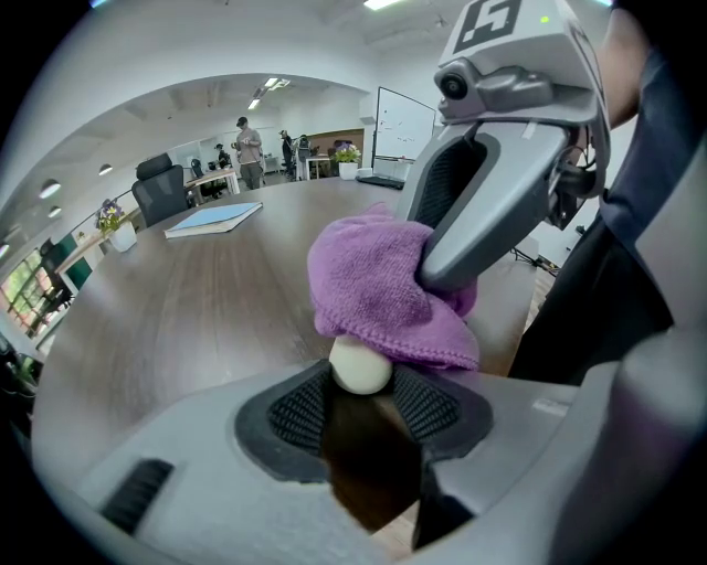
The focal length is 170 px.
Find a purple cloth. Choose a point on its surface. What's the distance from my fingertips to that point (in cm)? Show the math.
Where the fingertips would meet: pixel (370, 354), depth: about 11.0 cm
Purple cloth: pixel (365, 259), depth: about 7.0 cm
Forward = object depth - fingertip depth = 7.0 - 11.0 = -4.0 cm
Right of the fingertips: about -0.6 cm
Down from the fingertips: about -6.1 cm
Total distance = sqrt(forward^2 + right^2 + down^2) = sqrt((-4.0)^2 + (-0.6)^2 + (-6.1)^2) = 7.3 cm
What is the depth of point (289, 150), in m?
3.984
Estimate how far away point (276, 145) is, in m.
4.392
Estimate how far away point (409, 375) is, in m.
0.062
